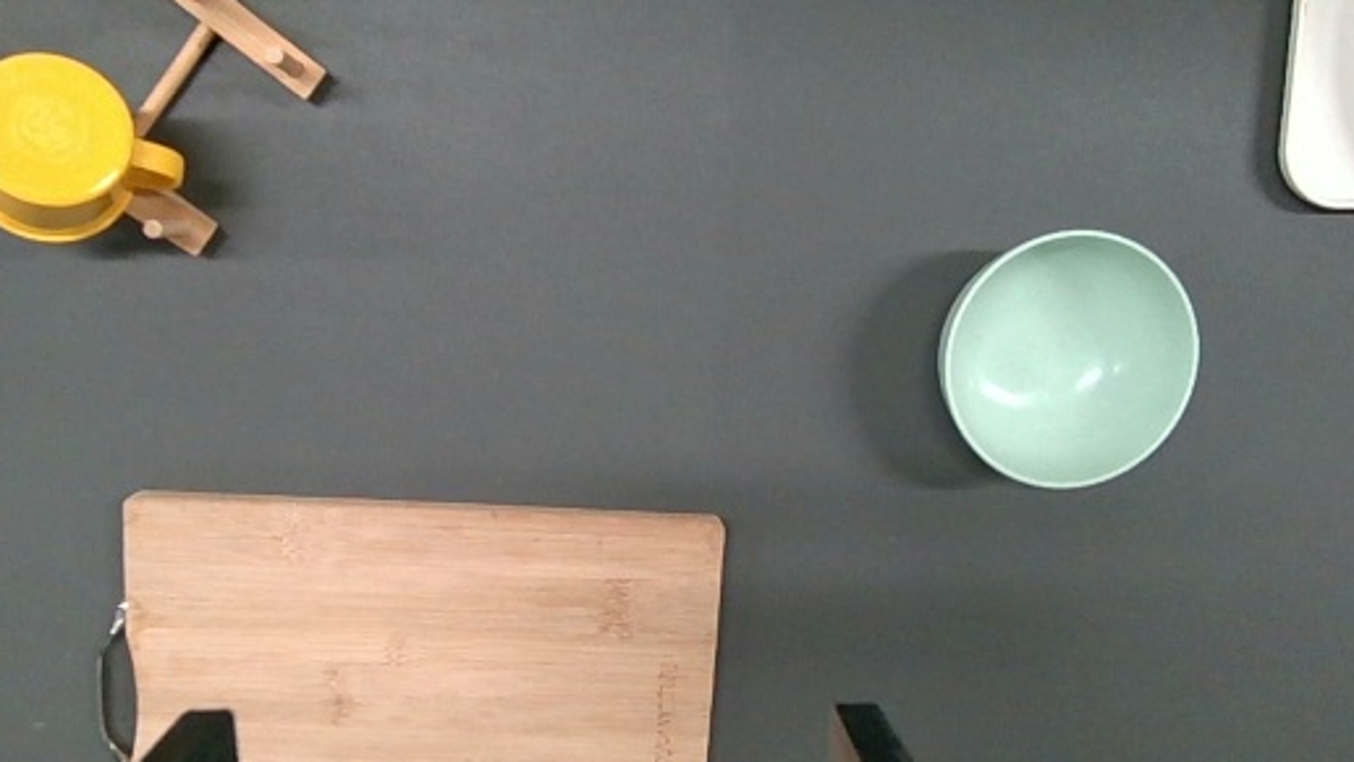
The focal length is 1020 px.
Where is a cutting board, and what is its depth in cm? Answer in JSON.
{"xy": [464, 689], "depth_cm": 57.8}
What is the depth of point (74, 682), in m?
0.58
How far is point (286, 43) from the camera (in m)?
0.51
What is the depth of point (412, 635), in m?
0.57
